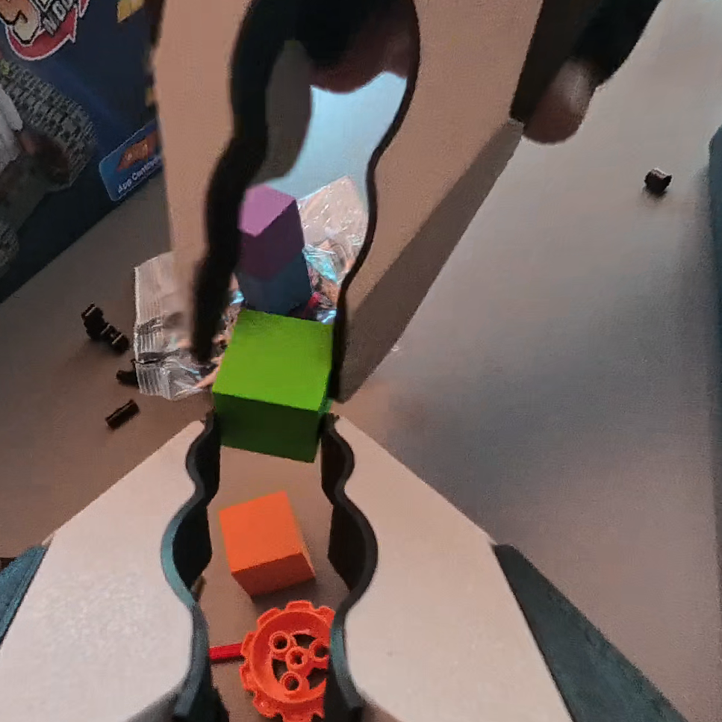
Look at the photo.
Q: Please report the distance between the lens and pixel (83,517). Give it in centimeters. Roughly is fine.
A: 9 cm
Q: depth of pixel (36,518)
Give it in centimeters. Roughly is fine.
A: 24 cm
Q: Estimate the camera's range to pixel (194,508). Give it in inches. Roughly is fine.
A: 4 in
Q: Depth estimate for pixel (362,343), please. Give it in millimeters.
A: 138 mm
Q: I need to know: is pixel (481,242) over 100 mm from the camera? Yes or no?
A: Yes
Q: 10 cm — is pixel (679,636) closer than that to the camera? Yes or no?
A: No
